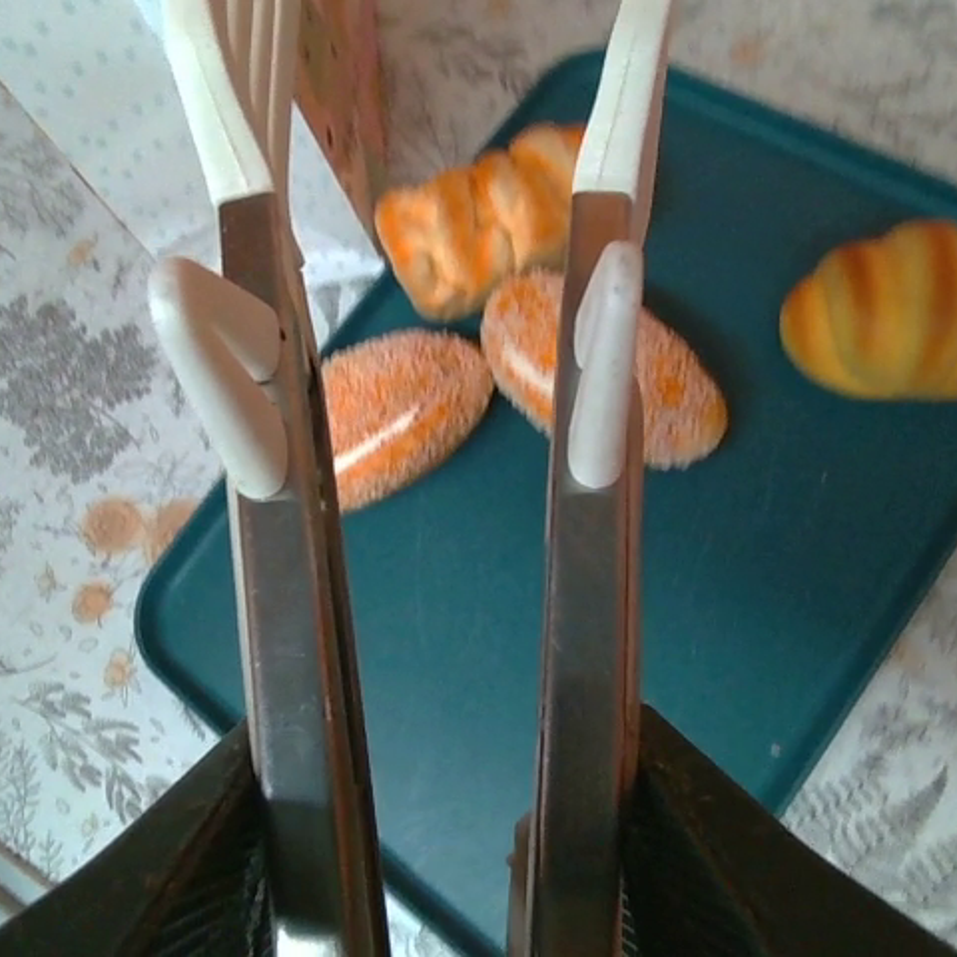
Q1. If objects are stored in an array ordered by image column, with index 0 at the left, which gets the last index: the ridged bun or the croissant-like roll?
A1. the ridged bun

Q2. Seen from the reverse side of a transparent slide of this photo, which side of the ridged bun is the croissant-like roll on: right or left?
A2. right

